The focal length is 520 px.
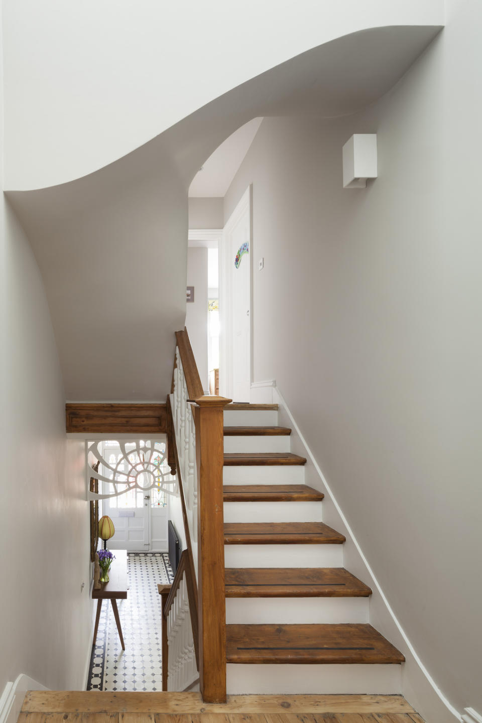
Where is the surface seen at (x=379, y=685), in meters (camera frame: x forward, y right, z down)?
(2.01, 0.53, 1.25)

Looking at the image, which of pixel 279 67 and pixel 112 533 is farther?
pixel 112 533

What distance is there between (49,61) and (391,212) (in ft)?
4.65

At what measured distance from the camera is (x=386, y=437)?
7.15 ft

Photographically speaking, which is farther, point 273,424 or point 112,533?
point 112,533

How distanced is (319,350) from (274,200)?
1.70 metres

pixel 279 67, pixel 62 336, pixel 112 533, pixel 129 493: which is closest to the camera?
pixel 279 67

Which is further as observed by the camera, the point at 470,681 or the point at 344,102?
the point at 344,102

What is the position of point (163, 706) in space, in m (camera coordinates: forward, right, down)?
(1.84, -0.27, 1.22)

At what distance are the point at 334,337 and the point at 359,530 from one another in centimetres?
100

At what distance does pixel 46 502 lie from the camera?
111 inches

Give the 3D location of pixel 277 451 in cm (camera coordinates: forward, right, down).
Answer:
(359, 25, 62)

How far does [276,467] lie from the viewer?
3.24 metres

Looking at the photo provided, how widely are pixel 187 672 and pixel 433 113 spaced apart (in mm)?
2714

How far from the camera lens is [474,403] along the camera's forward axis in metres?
1.58

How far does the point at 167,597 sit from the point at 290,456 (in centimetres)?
139

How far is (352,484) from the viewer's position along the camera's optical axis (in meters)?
2.55

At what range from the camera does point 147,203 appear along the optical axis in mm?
2361

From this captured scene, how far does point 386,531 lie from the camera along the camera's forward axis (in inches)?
86.0

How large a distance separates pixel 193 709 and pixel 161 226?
2.02 metres

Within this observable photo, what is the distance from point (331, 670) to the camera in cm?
202

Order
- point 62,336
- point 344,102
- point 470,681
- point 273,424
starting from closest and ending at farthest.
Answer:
1. point 470,681
2. point 344,102
3. point 62,336
4. point 273,424

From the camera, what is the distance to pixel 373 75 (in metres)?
2.05
